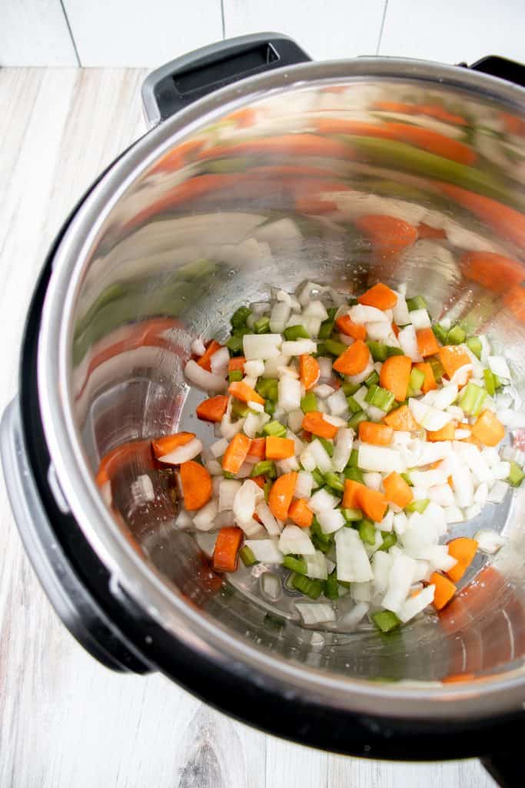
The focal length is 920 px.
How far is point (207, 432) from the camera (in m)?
0.622
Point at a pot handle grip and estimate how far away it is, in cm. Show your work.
Location: (215, 71)
Edges: (142, 99), (294, 41)
Size in the image = √((294 - 142)² + (99 - 41)²) = 163 px
True size ≈ 9.0 cm
Depth = focal length × true size / size in the image = 920 × 9.0 / 163 = 50.8 cm
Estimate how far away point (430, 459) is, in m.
0.597
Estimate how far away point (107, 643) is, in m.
0.421
